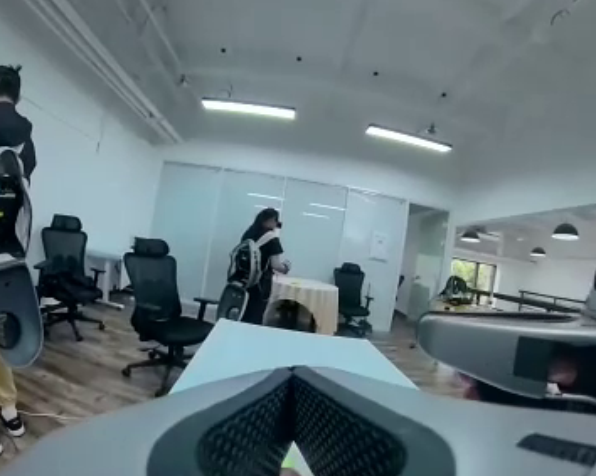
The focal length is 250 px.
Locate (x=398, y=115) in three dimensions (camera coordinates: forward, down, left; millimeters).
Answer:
(3650, -1920, -1569)

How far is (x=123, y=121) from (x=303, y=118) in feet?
8.870

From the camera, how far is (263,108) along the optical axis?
2802 millimetres

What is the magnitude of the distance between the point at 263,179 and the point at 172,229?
1630 mm

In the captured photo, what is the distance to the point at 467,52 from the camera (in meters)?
2.228

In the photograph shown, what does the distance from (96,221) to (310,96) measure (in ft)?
11.143

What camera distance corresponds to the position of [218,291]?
371.9cm

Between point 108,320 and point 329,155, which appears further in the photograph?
point 329,155

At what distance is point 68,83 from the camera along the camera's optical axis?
5.670ft

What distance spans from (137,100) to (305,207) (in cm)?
273.4

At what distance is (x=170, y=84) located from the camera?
299.4 cm

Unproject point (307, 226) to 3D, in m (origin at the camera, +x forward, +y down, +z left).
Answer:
(3.935, -0.185, -0.145)

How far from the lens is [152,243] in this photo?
1.939 meters

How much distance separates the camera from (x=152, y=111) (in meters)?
2.701

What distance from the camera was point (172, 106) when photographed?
3.588 m

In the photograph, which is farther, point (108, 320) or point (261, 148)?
point (261, 148)

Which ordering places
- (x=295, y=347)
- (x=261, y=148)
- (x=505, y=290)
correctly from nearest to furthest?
(x=295, y=347), (x=261, y=148), (x=505, y=290)

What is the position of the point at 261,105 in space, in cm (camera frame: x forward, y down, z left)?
(277.1, -156.2, 40.9)

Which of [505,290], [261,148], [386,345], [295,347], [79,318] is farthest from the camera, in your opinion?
[505,290]

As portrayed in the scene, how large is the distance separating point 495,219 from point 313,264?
2842 millimetres

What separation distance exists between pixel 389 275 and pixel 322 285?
1.331 m

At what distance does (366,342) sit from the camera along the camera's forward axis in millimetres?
1200

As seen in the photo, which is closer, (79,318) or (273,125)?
(79,318)
